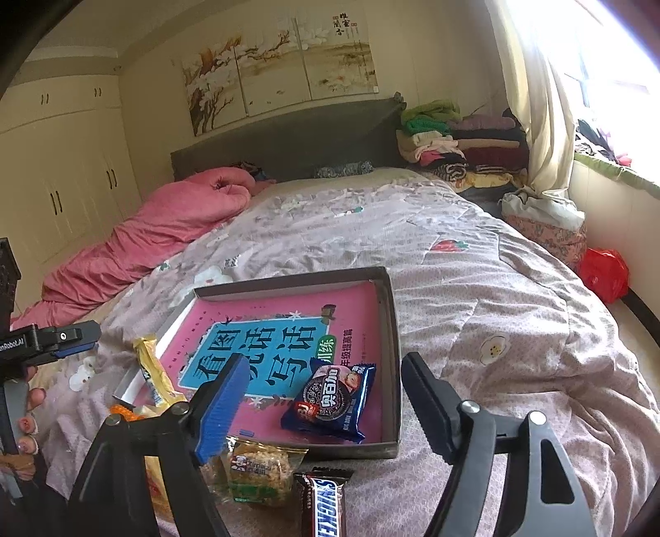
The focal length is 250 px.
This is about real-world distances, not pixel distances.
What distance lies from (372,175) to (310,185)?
0.396 metres

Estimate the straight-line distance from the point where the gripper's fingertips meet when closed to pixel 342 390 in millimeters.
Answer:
64

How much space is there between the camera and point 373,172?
60.78 inches

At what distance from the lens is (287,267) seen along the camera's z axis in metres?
0.462

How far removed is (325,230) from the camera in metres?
0.607

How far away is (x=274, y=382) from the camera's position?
0.750ft

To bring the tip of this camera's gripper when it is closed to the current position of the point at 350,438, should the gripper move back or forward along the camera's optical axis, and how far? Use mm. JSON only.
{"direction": "forward", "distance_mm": 20}

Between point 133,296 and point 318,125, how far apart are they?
6.207 feet

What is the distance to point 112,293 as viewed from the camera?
571mm

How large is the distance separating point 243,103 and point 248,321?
238.4 centimetres

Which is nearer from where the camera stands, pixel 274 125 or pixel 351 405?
pixel 351 405

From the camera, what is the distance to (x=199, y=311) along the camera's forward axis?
1.184ft

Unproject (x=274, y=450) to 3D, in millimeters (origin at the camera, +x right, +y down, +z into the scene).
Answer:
(-34, 104, 137)

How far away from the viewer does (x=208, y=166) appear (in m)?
1.940

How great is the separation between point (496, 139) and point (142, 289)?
6.616 ft

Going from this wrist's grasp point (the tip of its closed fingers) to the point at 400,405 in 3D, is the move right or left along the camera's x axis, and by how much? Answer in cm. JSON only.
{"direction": "right", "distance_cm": 4.8}

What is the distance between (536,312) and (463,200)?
627mm

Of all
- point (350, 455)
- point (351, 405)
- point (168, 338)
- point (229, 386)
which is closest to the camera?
point (229, 386)

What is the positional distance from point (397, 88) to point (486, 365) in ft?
7.652

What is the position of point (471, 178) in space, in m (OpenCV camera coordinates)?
(0.897, -0.686, 1.275)

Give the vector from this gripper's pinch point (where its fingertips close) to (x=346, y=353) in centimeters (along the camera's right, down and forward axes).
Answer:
(1.8, 2.7, 11.6)

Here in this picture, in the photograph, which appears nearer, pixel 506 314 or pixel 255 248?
pixel 506 314

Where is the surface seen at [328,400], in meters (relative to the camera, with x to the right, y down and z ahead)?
(0.002, 0.082, 0.175)

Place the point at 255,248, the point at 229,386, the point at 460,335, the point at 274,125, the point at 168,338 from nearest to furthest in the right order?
the point at 229,386 < the point at 460,335 < the point at 168,338 < the point at 255,248 < the point at 274,125

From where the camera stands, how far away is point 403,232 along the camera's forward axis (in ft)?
1.691

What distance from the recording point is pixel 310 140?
1.795 m

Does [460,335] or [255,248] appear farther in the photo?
[255,248]
